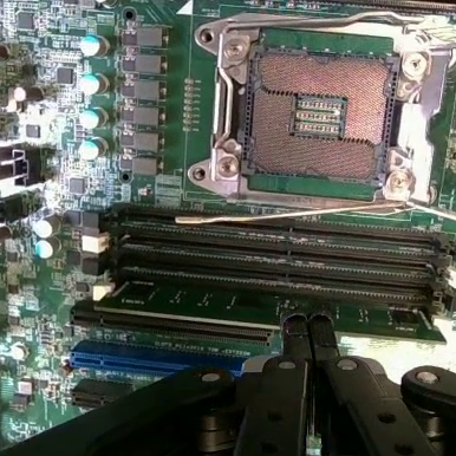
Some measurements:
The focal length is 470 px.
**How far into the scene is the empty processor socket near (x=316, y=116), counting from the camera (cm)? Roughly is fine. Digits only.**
19

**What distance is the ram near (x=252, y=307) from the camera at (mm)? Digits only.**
188

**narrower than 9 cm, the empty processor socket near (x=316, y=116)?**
yes

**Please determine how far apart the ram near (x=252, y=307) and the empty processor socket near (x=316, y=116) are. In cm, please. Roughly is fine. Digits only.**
8

